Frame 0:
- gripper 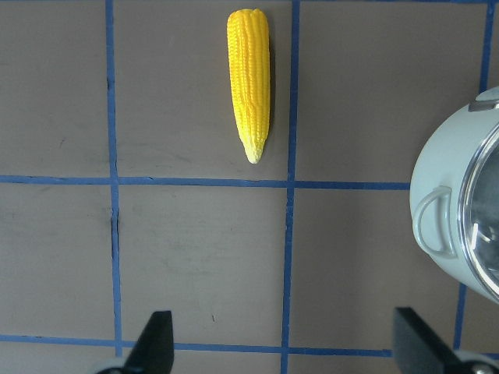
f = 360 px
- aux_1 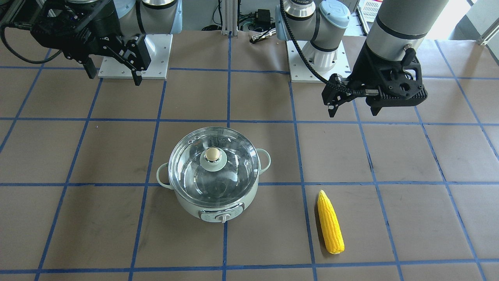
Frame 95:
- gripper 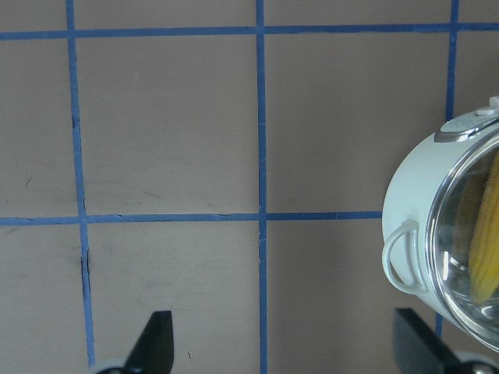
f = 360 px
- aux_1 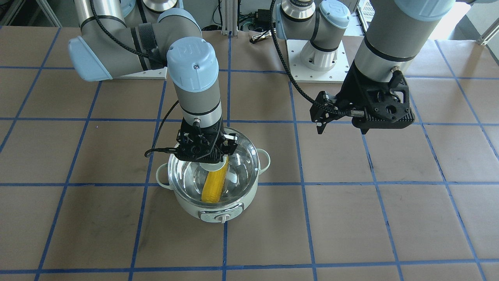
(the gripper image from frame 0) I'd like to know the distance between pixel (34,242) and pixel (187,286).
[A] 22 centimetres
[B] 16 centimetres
[A] 22 centimetres
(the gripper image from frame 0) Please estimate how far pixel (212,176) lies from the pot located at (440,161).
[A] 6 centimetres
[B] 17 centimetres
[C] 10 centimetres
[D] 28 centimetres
[D] 28 centimetres
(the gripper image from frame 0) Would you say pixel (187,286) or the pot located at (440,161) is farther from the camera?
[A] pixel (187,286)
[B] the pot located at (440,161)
[A] pixel (187,286)
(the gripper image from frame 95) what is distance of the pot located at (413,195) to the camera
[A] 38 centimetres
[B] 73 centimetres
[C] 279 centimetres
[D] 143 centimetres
[A] 38 centimetres
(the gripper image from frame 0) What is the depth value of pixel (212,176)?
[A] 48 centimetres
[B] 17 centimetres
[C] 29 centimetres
[A] 48 centimetres
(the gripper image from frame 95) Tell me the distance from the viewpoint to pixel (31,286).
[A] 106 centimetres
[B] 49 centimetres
[B] 49 centimetres
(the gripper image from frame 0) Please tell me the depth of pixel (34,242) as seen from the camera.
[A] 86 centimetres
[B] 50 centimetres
[B] 50 centimetres
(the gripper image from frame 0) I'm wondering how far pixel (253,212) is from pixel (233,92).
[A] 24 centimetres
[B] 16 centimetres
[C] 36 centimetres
[B] 16 centimetres
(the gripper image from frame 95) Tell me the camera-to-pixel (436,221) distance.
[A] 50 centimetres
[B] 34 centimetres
[B] 34 centimetres
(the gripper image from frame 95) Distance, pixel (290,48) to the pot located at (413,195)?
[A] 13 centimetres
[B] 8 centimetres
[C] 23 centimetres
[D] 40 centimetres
[C] 23 centimetres
